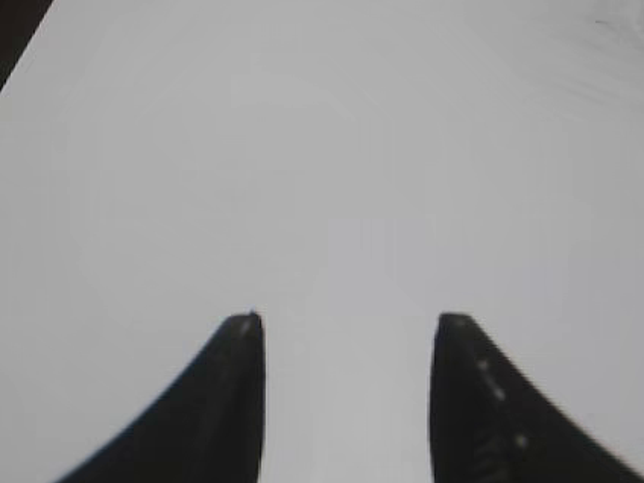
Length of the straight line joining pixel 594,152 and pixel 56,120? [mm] 307mm
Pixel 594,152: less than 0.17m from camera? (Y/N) N
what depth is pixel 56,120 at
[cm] 43.9cm
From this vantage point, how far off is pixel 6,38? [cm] 80.1cm
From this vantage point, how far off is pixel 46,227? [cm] 39.5cm
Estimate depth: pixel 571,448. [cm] 8.2cm
